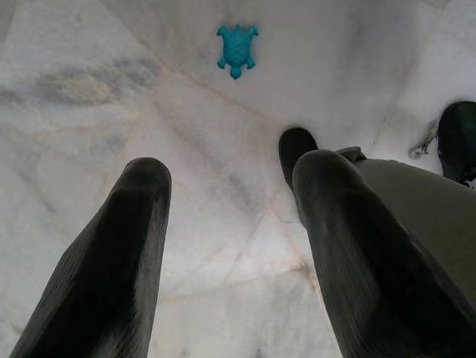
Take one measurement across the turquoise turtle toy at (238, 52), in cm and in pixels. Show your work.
Actual span ≈ 8.9 cm
Edge pixels: (237, 24), (239, 77)
Apparent span = √((239 - 237)² + (77 - 24)²) = 53 px
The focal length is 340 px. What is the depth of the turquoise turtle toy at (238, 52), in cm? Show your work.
Depth = focal length · actual span / apparent span = 340 · 8.9 / 53 = 57.1 cm
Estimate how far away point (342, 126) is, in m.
0.603
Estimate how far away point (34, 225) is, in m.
0.726
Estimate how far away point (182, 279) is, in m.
0.689
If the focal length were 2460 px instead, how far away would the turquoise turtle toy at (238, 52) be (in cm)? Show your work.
Depth = focal length · actual span / apparent span = 2460 · 8.9 / 53 = 413.1 cm
